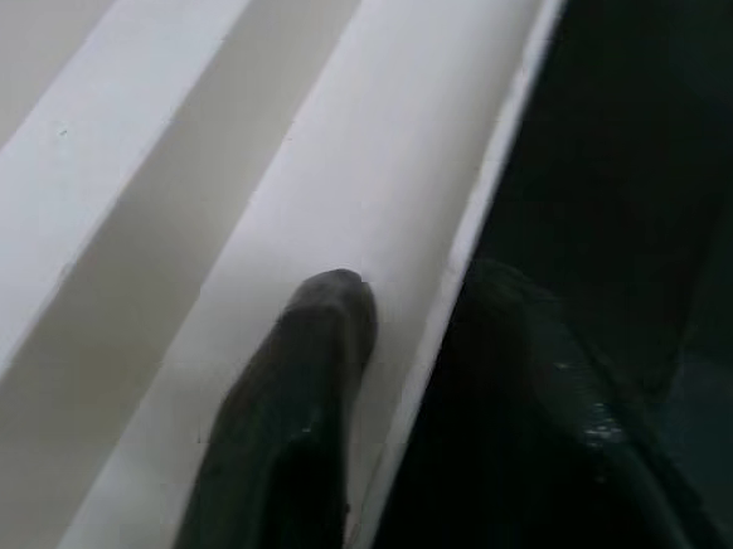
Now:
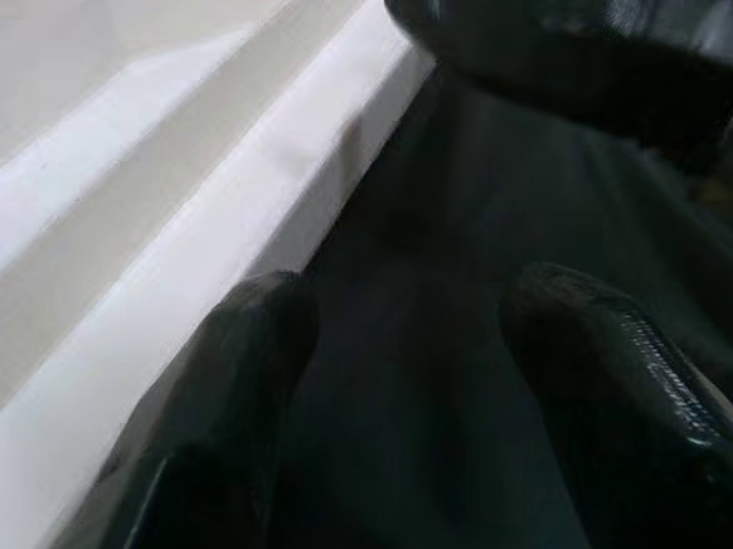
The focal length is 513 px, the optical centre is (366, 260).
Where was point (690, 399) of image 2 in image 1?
on the gripper
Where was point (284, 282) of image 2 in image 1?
on the gripper
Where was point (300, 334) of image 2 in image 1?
on the gripper
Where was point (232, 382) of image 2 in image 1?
on the gripper
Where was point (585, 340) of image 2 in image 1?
on the gripper
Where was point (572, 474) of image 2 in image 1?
on the gripper
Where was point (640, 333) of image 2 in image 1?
on the gripper
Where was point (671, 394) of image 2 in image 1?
on the gripper
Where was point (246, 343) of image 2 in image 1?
on the gripper
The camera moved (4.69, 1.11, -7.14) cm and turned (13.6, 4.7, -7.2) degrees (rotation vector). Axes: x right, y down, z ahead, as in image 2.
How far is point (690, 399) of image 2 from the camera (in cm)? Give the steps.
Same point in image 1: it moves with the camera, so can't triangulate
Depth by eye ≈ 5.7 cm
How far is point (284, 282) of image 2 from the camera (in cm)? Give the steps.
Same point in image 1: it moves with the camera, so can't triangulate
Depth by eye ≈ 9.1 cm
